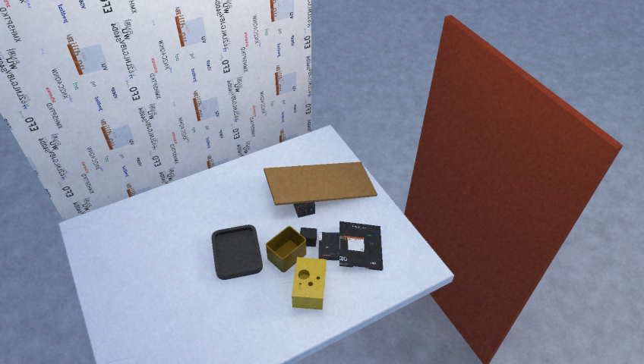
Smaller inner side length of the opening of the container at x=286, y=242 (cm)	5.1
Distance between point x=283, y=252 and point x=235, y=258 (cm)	10.6
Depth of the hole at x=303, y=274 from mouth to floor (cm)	1.8
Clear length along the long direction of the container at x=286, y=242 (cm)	6.7
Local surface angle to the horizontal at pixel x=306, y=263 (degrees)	0
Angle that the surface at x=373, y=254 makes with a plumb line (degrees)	81
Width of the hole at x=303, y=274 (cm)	2.4
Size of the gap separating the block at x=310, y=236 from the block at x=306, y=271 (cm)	6.0
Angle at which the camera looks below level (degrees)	48
